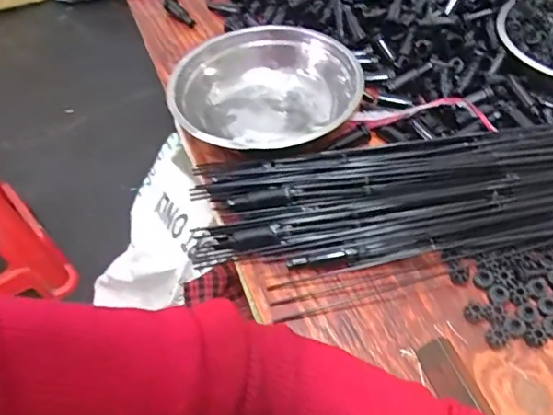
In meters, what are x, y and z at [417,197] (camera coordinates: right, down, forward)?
(0.144, -0.010, 0.513)

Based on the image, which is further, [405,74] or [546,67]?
[405,74]

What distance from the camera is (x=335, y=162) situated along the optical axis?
0.54 m

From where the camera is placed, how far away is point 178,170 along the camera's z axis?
1029 millimetres

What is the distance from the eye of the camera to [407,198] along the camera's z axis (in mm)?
514

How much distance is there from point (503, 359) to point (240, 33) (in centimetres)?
50.6

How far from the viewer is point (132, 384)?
276mm

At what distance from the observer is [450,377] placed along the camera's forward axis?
0.42 metres

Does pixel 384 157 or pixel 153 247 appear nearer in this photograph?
pixel 384 157

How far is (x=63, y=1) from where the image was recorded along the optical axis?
8.231 feet

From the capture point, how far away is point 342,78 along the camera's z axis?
61.8 centimetres

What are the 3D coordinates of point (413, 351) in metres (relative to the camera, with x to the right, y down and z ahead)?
(0.122, 0.128, 0.446)

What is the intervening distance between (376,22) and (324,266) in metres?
0.41

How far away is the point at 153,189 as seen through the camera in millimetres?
1077

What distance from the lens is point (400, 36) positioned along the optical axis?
71.1 centimetres

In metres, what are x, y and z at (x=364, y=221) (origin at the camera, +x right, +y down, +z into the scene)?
(0.090, 0.014, 0.510)

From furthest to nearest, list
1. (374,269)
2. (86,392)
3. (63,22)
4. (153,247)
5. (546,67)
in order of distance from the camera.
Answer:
1. (63,22)
2. (153,247)
3. (546,67)
4. (374,269)
5. (86,392)

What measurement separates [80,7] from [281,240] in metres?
2.24

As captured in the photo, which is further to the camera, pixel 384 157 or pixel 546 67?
pixel 546 67

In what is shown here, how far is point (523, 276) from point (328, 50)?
0.35 m

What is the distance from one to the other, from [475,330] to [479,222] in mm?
109

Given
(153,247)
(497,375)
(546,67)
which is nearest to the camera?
(497,375)

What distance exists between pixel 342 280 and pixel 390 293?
4.7cm
